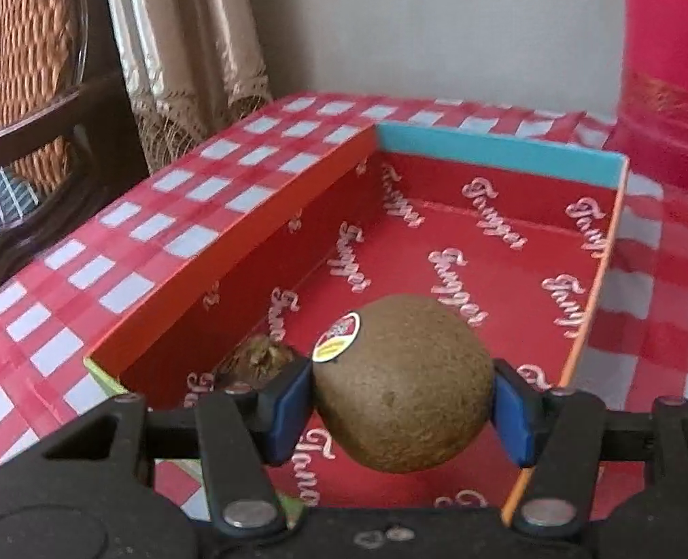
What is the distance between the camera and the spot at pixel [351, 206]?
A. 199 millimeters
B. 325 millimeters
B
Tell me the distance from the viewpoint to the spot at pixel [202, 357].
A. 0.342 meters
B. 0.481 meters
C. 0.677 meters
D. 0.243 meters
D
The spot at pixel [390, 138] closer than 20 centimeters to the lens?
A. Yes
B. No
B
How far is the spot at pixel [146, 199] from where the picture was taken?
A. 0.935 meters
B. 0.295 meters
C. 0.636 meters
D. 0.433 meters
D
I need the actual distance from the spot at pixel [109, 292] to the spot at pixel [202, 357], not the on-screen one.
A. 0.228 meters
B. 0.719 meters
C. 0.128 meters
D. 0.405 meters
C
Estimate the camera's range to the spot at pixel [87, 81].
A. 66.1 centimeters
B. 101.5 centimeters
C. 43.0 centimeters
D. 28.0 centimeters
A
